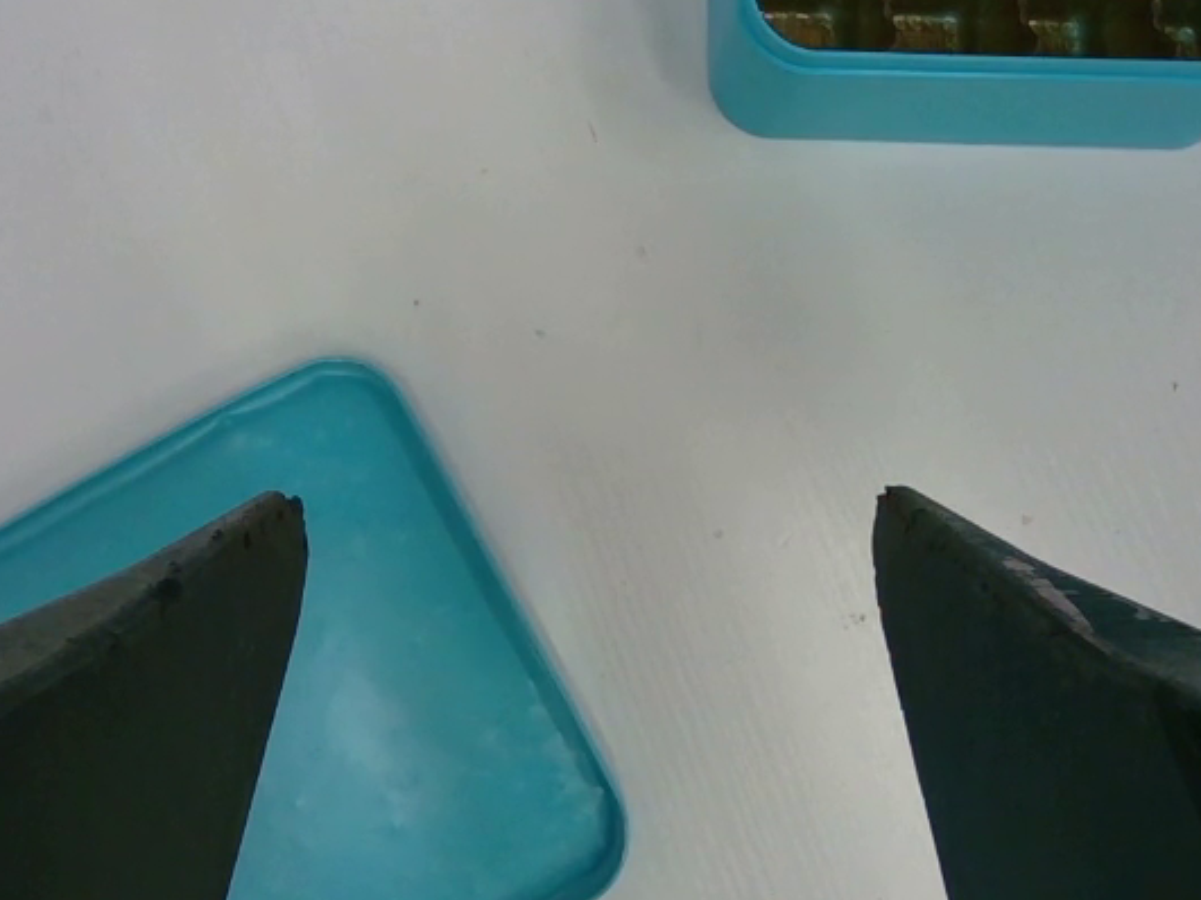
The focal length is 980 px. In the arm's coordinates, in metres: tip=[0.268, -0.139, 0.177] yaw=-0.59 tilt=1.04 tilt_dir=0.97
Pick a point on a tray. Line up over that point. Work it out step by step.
Tray: pixel (433, 806)
Spot straight below the gripper: (580, 525)
Offset right in the picture ≈ -0.045 m
Offset up in the picture ≈ -0.086 m
Picture right, in the arm's axes = (cos(yaw), sin(yaw)) = (cos(-0.59), sin(-0.59)) = (0.831, -0.556)
Picture up, in the arm's axes = (-sin(yaw), cos(yaw)) = (0.556, 0.831)
Move = offset right × picture right + offset up × picture up = -0.045 × (0.831, -0.556) + (-0.086) × (0.556, 0.831) = (-0.085, -0.046) m
Target = tip + move = (0.268, -0.139) + (-0.085, -0.046) = (0.183, -0.185) m
Distance to move = √((-0.085)² + (-0.046)²) = 0.097 m
Lined up before the move (within 0.02 m)? 0.097 ≥ 0.02, so no
